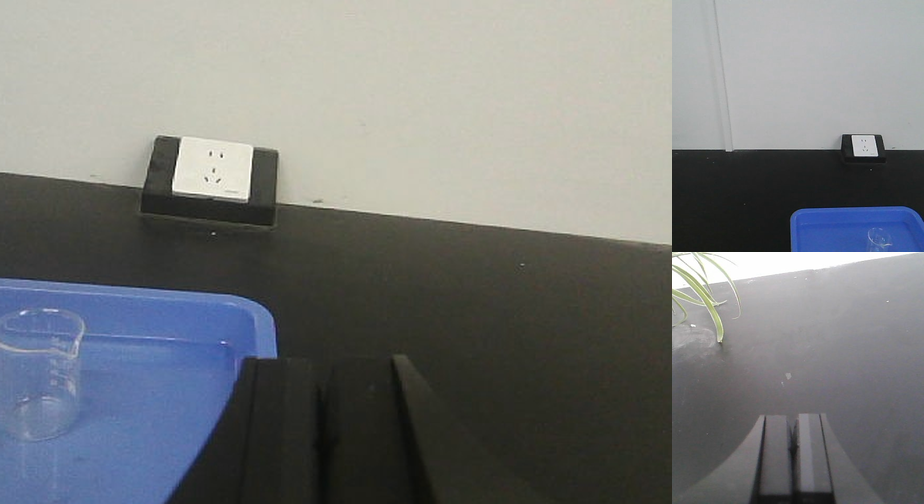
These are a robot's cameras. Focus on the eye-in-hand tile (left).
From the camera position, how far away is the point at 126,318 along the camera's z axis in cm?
46.9

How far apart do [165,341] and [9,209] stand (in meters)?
0.299

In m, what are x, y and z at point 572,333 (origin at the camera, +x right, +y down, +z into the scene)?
(0.210, 0.073, 0.595)

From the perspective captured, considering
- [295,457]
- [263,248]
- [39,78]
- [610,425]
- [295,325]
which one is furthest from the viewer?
[39,78]

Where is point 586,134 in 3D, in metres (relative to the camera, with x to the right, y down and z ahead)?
(0.309, -0.146, 0.816)

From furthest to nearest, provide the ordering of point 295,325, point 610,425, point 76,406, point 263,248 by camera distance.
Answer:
point 263,248, point 295,325, point 610,425, point 76,406

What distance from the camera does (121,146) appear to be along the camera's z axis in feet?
2.510

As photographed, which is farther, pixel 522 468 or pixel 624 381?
pixel 624 381

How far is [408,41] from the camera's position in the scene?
2.457ft

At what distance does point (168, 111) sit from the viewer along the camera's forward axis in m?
0.755

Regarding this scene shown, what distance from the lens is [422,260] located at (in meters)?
0.690

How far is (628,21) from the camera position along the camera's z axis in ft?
2.508

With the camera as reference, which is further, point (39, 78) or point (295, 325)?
point (39, 78)

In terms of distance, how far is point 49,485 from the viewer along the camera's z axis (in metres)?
0.343

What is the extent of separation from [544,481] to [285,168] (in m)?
0.495

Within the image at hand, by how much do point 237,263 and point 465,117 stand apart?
0.349 metres

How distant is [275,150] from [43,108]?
26.6 centimetres

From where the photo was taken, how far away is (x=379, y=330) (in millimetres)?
537

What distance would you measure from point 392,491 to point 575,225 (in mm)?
843

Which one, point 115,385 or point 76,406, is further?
point 115,385

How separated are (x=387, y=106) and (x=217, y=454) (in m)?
0.721

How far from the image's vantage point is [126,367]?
0.440 metres

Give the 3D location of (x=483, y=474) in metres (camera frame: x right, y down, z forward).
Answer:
(0.018, 0.027, 0.081)
